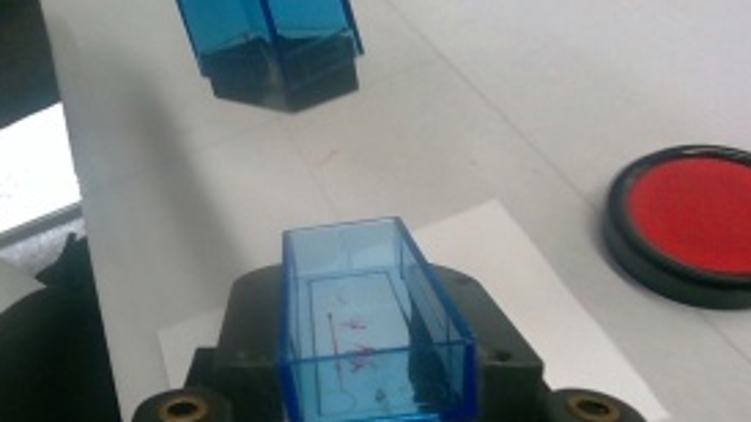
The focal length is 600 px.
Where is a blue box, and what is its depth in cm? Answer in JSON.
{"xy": [407, 368], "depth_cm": 7.6}
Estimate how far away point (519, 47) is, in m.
0.302
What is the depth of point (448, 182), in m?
0.256
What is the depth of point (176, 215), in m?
0.274
